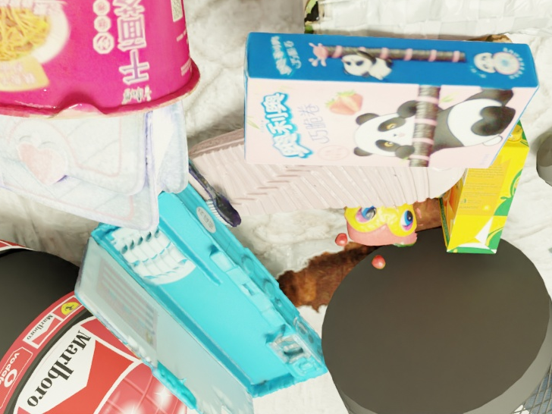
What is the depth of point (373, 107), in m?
0.379
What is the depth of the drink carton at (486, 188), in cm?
54.7
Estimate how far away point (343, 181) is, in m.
0.497
